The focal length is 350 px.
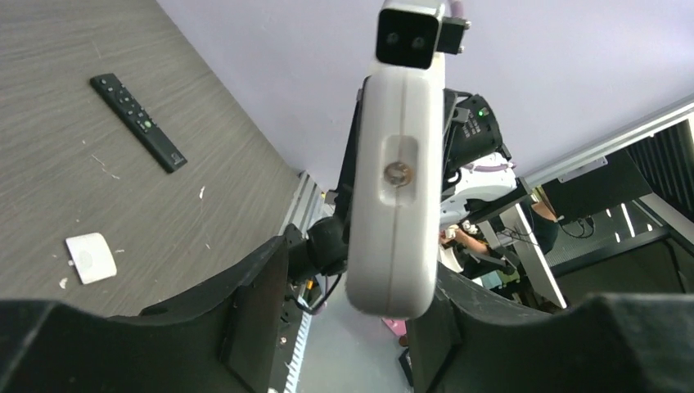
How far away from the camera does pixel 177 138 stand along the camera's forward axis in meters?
0.545

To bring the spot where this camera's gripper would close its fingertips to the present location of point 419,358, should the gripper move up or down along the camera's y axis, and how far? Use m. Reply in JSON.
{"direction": "down", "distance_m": 0.026}

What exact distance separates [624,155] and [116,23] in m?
1.083

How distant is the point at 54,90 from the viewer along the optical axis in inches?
16.00

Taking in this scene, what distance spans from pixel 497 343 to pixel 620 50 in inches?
34.06

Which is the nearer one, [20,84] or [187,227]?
[20,84]

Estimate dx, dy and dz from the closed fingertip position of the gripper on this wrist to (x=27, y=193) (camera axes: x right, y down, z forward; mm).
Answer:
(-303, -22, 185)

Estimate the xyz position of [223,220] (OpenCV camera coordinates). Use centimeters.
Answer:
(-19.3, 3.6, 54.8)

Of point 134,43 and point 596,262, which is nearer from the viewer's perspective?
point 134,43

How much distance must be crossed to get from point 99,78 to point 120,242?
0.226m

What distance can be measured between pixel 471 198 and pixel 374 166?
0.492m

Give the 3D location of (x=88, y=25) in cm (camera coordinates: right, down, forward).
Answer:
(-36.5, -24.3, 49.4)

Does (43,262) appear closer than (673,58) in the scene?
Yes

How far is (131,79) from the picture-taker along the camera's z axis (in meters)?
0.518

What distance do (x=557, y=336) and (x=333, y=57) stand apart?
0.743 m

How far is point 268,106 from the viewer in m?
0.772

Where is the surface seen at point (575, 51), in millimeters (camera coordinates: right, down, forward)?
(448, -287, 685)

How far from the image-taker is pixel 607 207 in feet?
2.870

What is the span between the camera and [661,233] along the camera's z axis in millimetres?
4013

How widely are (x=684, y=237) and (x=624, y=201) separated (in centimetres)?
397.6

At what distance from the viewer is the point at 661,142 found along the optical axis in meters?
3.408

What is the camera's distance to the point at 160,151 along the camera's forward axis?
0.489 meters

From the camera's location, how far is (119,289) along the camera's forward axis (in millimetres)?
365

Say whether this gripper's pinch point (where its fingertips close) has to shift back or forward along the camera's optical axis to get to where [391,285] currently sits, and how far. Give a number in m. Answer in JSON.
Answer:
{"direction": "back", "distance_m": 0.075}

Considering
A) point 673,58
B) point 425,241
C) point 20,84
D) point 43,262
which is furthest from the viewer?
point 673,58

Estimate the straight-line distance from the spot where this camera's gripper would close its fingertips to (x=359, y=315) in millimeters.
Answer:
664

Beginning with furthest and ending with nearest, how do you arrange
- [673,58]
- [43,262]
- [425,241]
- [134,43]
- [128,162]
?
[673,58] → [134,43] → [128,162] → [43,262] → [425,241]
